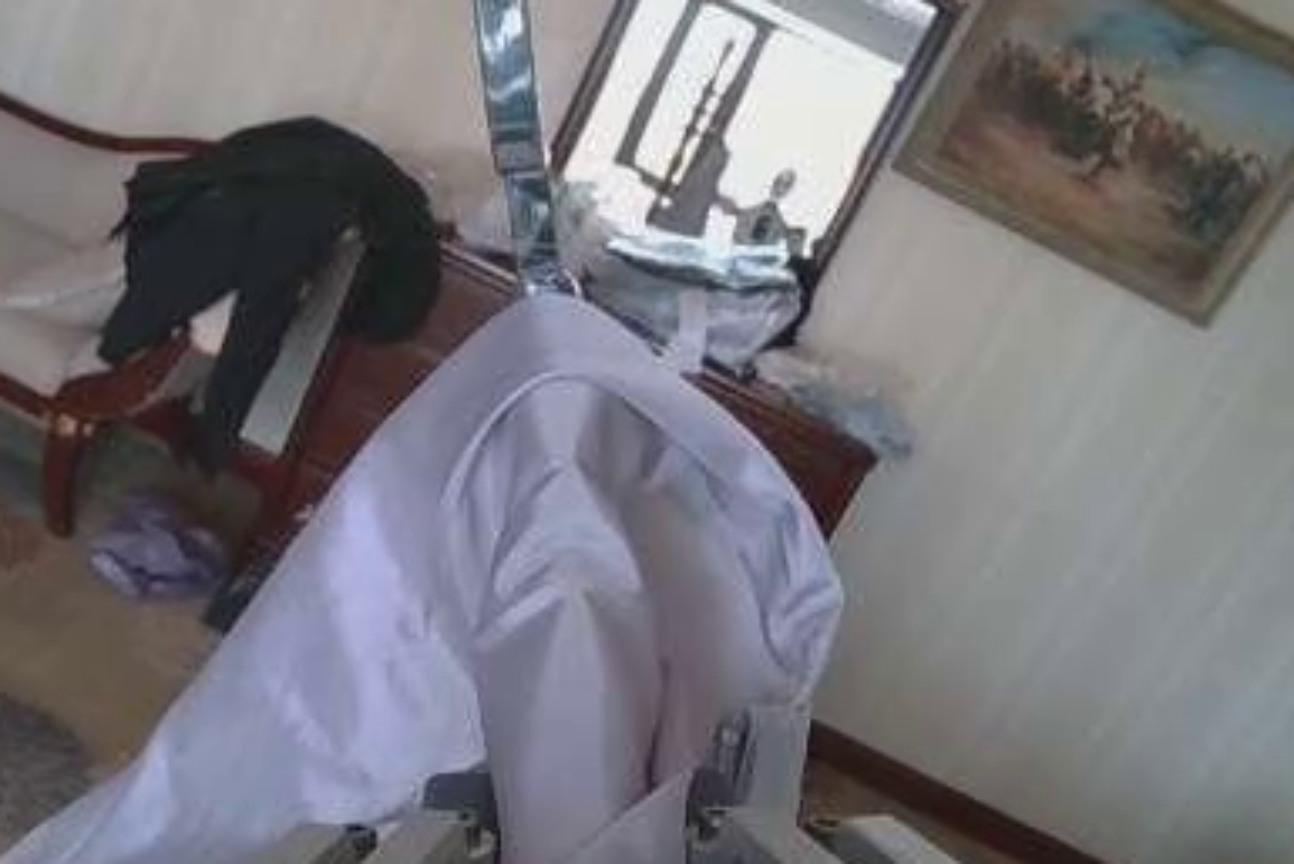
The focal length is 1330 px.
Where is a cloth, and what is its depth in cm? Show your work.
Location: (240, 216)
Opposite edges: (116, 362), (396, 165)
Apparent size = sqrt((396 - 116)^2 + (362 - 165)^2) = 342 px
Physical size: about 70.0 cm
Depth = focal length * physical size / apparent size = 1330 * 70.0 / 342 = 272.2 cm
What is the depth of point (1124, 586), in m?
3.277
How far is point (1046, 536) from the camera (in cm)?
327.4
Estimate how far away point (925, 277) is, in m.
3.150
